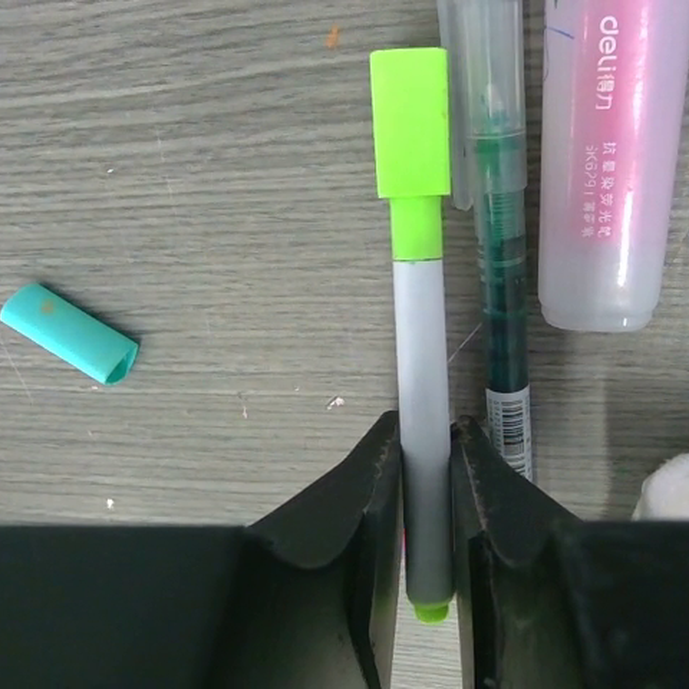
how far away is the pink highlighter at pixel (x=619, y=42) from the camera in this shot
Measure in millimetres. 96 mm or so.
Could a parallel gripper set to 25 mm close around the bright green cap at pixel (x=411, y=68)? Yep
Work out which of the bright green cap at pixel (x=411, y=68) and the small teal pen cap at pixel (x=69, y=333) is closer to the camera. The bright green cap sits closer.
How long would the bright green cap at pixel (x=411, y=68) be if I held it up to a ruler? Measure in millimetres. It's about 33 mm long.
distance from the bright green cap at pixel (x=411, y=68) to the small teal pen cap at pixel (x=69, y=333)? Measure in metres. Around 0.107 m, point to point.
